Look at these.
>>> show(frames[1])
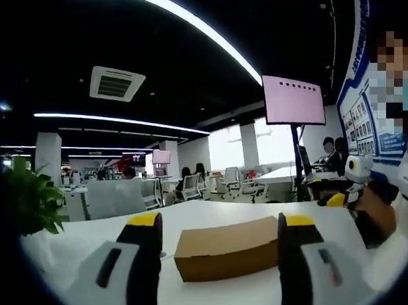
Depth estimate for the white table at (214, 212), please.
81.0 cm
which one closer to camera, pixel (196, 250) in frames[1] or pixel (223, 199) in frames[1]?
pixel (196, 250) in frames[1]
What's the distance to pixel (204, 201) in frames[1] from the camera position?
113.3 cm
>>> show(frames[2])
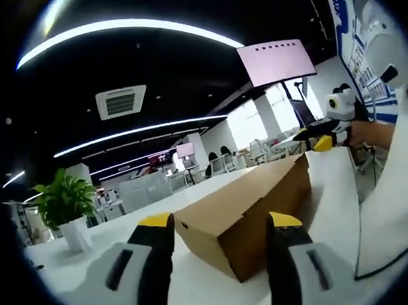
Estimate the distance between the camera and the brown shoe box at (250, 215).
14.6 cm
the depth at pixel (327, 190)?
21.3 cm
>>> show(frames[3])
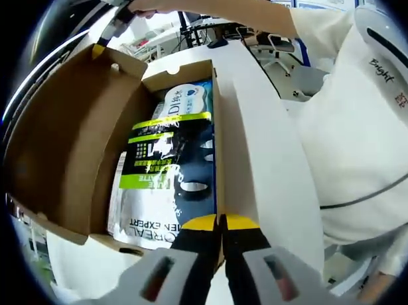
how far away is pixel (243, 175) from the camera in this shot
19.3 cm
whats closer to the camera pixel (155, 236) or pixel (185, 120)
pixel (155, 236)
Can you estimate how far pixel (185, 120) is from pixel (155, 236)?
14.1 cm
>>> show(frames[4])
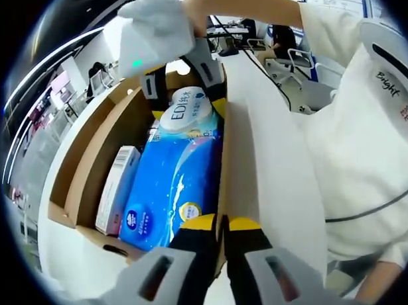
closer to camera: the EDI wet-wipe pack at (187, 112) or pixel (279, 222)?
pixel (279, 222)
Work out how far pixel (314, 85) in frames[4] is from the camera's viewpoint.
68.6 cm
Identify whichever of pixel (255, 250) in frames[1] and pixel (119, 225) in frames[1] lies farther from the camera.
pixel (119, 225) in frames[1]
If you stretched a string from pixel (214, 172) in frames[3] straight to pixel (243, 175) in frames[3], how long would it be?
6.8 cm
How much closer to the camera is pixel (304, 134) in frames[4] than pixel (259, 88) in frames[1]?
306.9 cm
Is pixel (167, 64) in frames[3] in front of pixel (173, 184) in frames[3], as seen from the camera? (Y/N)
N
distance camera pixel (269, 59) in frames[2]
78.0 cm
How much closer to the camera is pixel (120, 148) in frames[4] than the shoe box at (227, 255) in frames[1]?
4.8 cm
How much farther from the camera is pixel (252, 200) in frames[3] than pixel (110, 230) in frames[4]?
5.5 cm
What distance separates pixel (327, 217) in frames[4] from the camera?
11.7 cm
